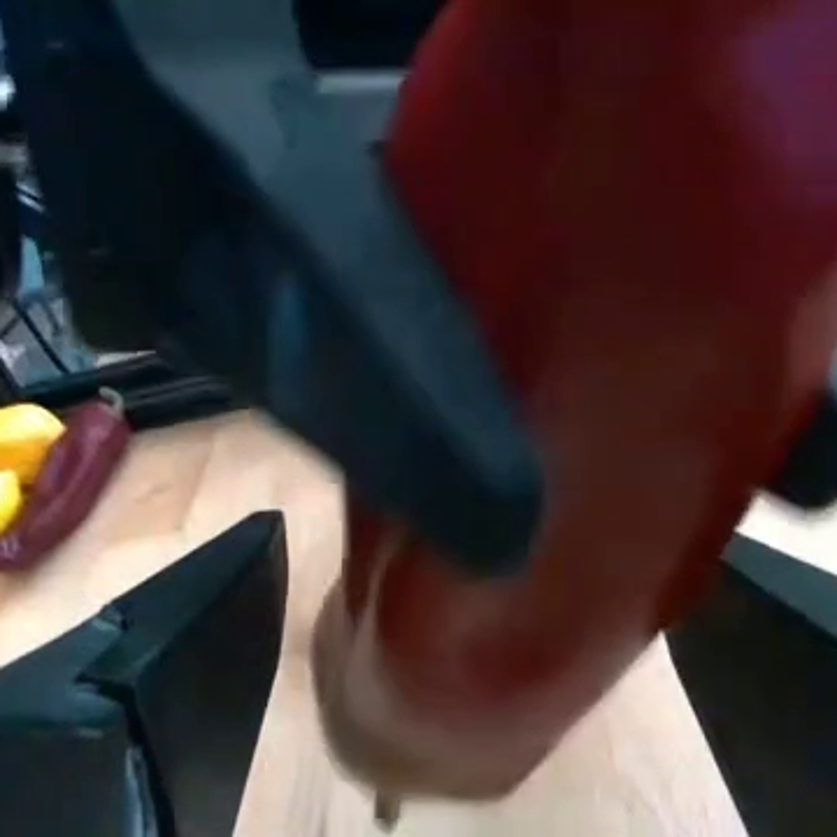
the glossy dark red pepper at (633, 138) lateral displacement from the jaws	Right 0.004 metres.
Camera frame vertical offset sign from the gripper's centerline for the glossy dark red pepper at (633, 138)	Up.
